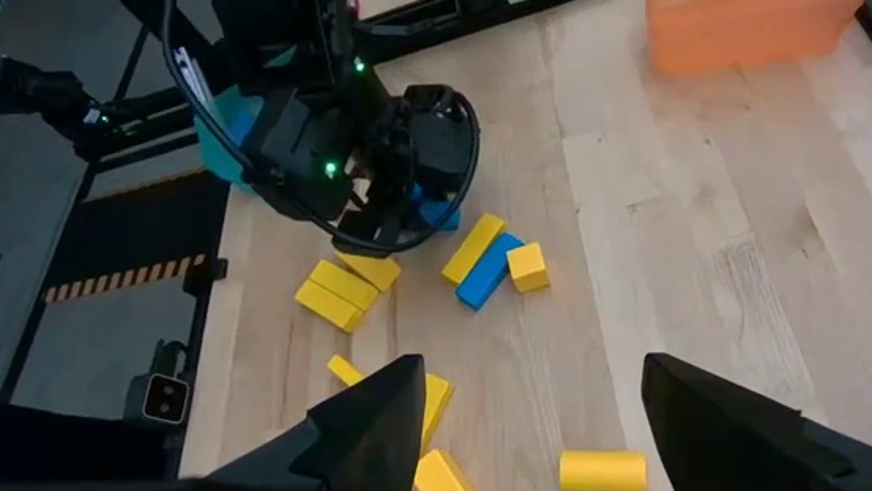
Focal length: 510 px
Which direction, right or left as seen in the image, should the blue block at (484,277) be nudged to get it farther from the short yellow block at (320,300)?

right

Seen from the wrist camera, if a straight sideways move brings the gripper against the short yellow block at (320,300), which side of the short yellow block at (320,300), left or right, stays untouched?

left

